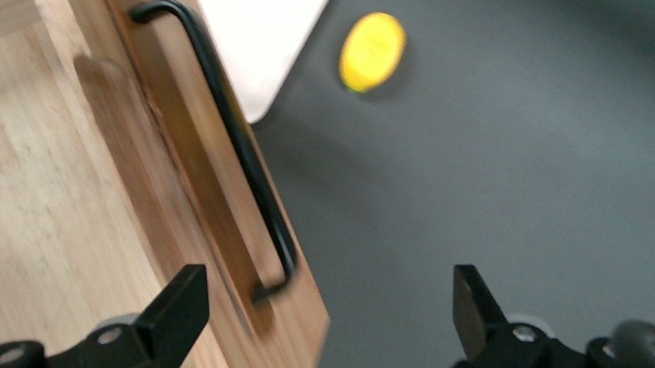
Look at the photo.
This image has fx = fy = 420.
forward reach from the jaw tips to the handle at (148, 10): 1.9 in
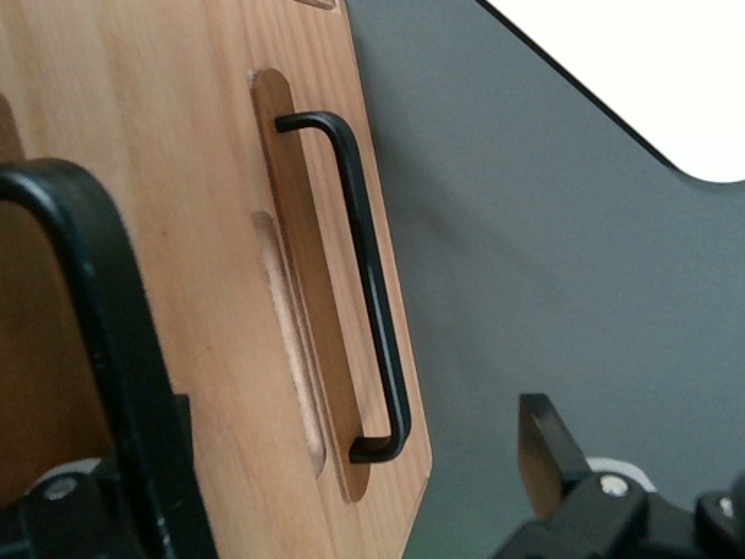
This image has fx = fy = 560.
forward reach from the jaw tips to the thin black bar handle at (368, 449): 4.2 in
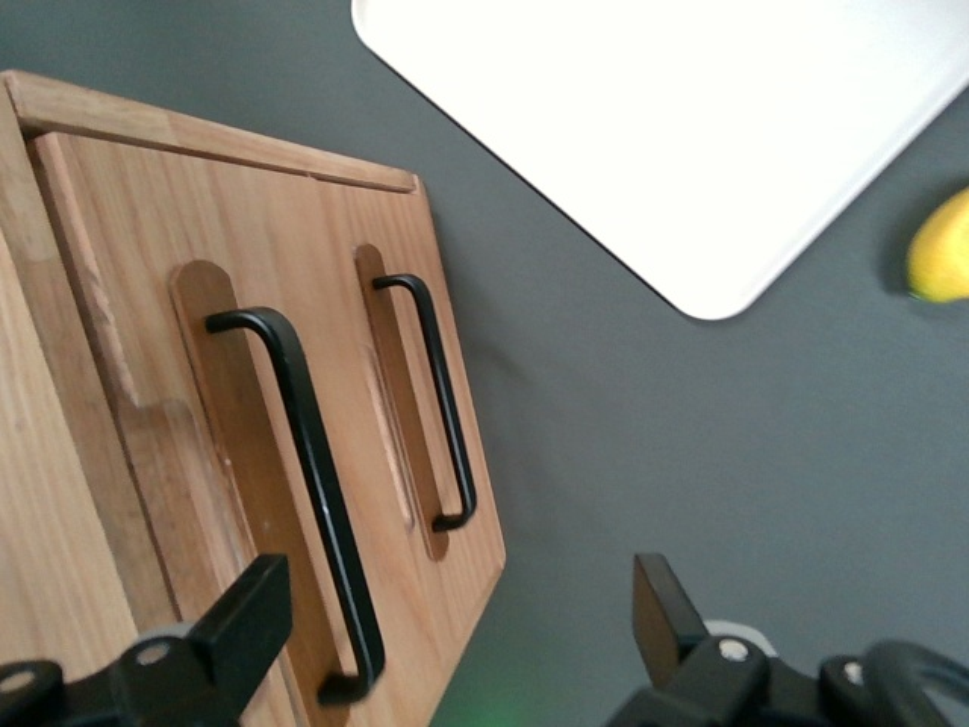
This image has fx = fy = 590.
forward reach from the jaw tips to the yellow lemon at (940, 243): 8.3 in
